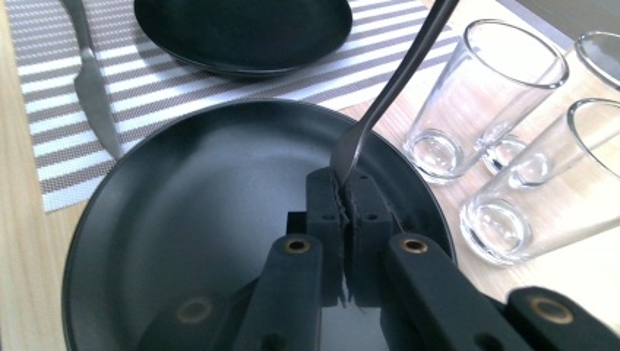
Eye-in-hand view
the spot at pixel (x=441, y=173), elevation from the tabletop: 0.017 meters.
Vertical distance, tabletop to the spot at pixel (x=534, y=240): 0.046 meters.
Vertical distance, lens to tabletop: 0.206 meters.
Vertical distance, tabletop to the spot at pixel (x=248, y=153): 0.017 meters.
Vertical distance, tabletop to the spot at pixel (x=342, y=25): 0.024 meters.
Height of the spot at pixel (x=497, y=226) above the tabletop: 0.035 meters.
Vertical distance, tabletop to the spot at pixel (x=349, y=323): 0.017 meters.
